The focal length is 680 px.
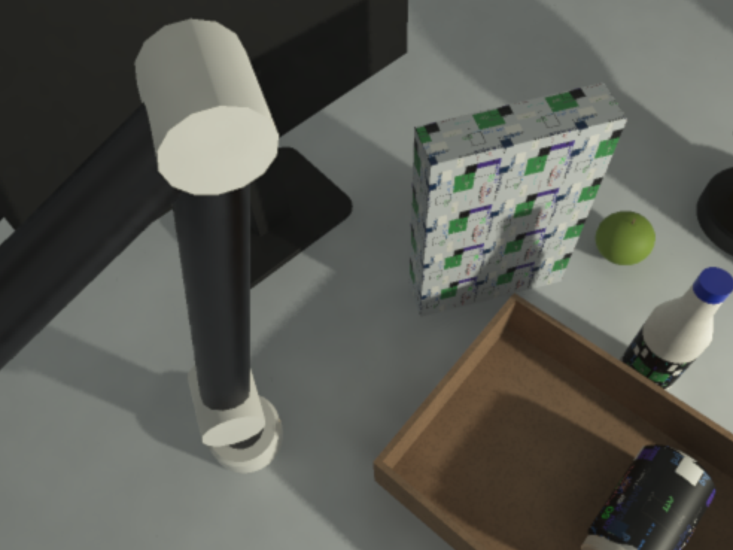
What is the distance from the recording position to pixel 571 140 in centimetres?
65.1

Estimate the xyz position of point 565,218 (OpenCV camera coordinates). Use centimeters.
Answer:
(22.1, -6.3, 77.1)

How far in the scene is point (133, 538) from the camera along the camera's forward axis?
0.757m

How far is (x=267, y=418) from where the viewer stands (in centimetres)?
78.7

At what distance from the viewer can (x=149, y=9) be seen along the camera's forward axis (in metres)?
0.617

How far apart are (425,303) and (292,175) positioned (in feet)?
0.970

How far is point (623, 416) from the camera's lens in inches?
31.90

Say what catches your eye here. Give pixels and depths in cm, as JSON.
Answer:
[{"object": "bottle", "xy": [678, 330], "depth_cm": 68.9}, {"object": "jar", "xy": [648, 519], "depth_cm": 67.9}, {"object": "box", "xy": [505, 194], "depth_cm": 69.8}, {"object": "monitor", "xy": [93, 15], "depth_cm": 58.1}]

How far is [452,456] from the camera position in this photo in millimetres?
792

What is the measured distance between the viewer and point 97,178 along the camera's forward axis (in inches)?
14.02

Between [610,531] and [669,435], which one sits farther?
[669,435]

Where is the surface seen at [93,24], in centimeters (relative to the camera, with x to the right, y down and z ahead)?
(-24.3, -22.3, 58.7)

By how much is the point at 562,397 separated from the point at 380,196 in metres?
0.371

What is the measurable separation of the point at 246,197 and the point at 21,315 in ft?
0.485

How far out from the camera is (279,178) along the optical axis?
886mm

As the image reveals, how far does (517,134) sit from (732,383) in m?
0.429
